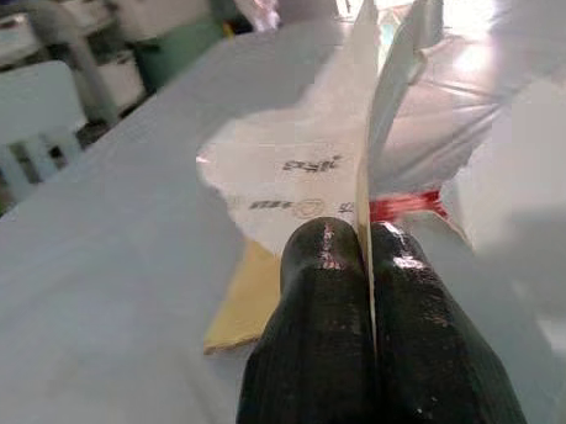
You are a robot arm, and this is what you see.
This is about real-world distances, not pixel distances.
Tell me how far it is between point (334, 261) and point (49, 273). A rough figure will do. Spell it out.
Twenty-one centimetres
Which is the far one, point (93, 329) or point (413, 33)?
Point (93, 329)
Guess how far point (334, 261) is from the lens. A rough figure will do. Spell it out.
Eight centimetres
Hey, which is nearer the camera, point (49, 273) or point (229, 370)?
Point (229, 370)
